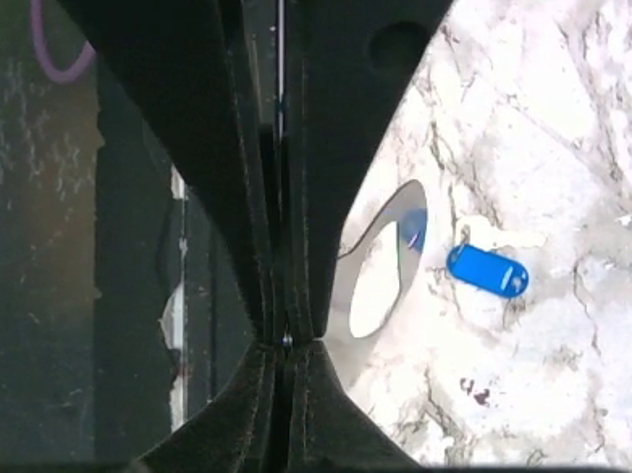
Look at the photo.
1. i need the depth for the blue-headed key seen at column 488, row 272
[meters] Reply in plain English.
0.373m or so.
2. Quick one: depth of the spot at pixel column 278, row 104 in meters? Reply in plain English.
About 0.094m.
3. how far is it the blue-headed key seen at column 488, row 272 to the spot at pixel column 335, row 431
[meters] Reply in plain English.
I'd say 0.304m.
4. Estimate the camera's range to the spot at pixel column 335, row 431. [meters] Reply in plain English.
It's roughly 0.086m from the lens.
